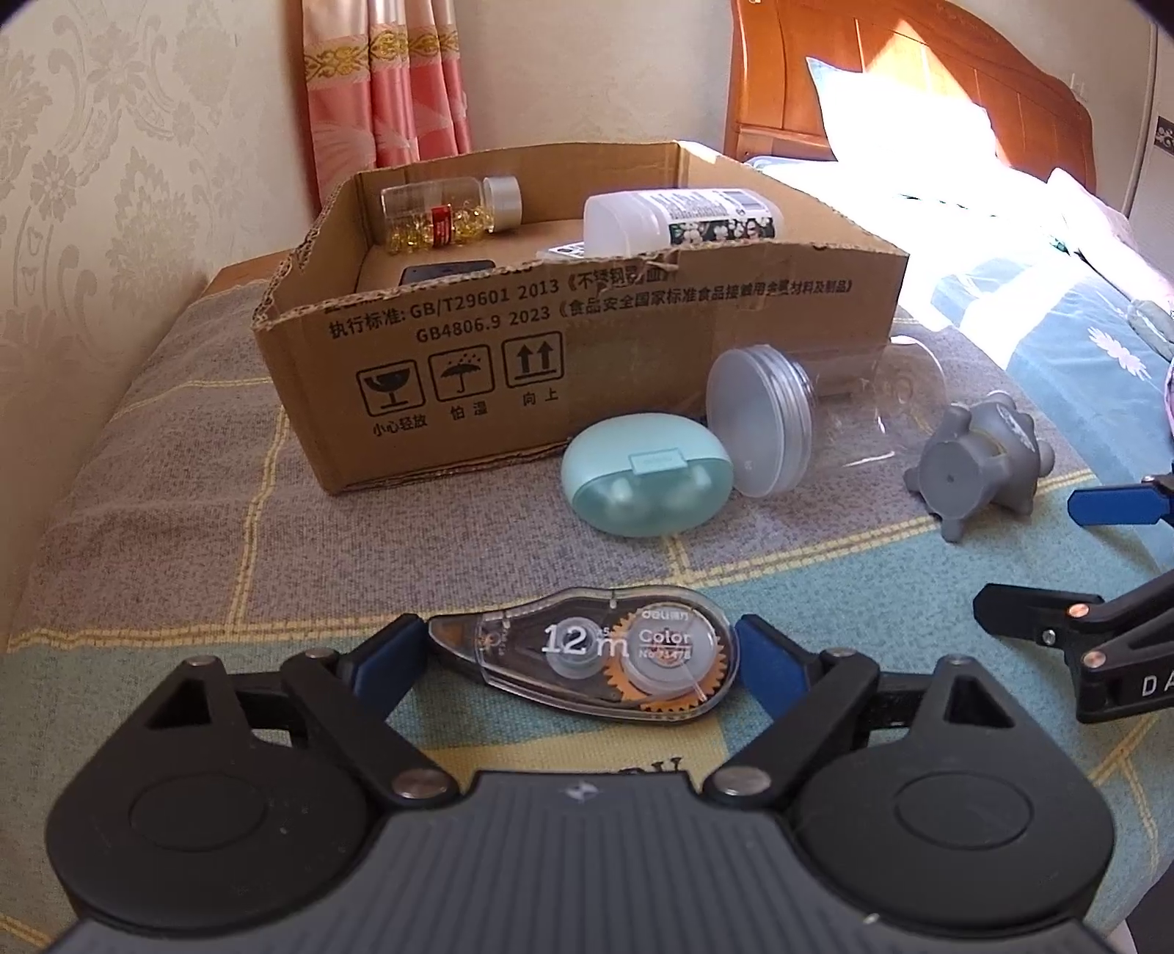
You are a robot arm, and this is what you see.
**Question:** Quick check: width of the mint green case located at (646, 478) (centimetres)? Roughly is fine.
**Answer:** about 6 cm

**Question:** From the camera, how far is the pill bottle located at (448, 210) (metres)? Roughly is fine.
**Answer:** about 0.31 m

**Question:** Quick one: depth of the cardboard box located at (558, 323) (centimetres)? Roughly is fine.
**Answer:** about 17 cm

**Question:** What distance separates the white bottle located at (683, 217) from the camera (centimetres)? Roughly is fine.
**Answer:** about 20 cm

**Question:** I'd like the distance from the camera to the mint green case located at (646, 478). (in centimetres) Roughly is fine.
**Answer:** about 17 cm

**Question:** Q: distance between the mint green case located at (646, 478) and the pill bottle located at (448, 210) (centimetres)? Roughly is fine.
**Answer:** about 25 cm

